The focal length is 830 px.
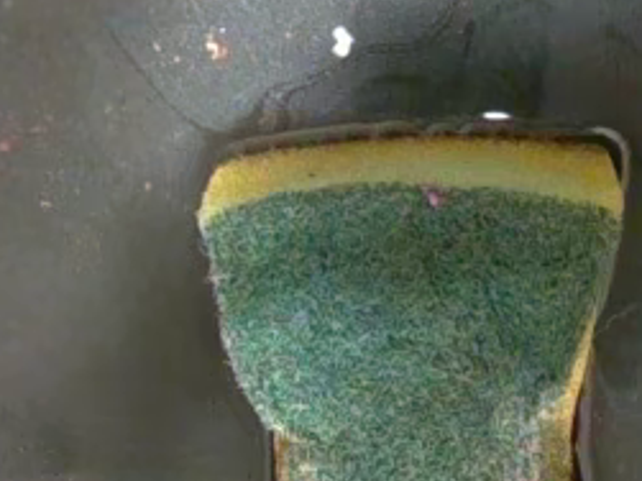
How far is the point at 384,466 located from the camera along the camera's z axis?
0.106 meters

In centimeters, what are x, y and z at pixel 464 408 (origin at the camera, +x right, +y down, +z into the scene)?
(1.8, 2.1, 10.3)

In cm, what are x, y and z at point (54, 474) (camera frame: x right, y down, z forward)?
(-4.5, 4.0, 14.9)

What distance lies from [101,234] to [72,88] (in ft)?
0.075

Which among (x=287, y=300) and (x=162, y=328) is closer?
(x=287, y=300)

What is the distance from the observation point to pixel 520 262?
10.0 centimetres

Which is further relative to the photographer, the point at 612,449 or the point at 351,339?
the point at 612,449

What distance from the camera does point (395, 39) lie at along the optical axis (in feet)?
0.406

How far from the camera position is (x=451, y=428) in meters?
0.104

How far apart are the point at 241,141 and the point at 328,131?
14mm

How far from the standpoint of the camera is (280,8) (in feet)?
0.411

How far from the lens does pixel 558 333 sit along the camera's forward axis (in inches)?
4.01

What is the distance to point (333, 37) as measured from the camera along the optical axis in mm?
125

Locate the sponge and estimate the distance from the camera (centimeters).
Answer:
[420,397], 10.4 centimeters

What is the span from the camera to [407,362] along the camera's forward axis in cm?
10.3

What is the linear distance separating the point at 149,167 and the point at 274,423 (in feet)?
0.155

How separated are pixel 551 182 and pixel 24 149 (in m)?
0.083
